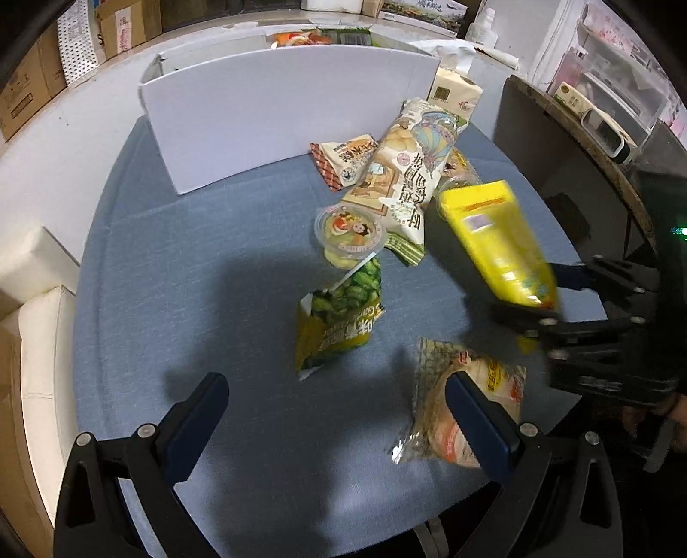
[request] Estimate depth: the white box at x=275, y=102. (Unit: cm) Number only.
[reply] 16.9
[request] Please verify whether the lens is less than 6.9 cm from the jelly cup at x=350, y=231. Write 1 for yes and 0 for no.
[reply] 0
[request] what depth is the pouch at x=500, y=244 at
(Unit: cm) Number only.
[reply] 14.7
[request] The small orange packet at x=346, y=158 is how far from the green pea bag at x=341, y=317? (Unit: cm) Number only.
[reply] 16.3
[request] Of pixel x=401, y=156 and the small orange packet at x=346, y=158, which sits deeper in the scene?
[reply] small orange packet at x=346, y=158
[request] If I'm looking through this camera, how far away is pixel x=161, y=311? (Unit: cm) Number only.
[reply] 15.7
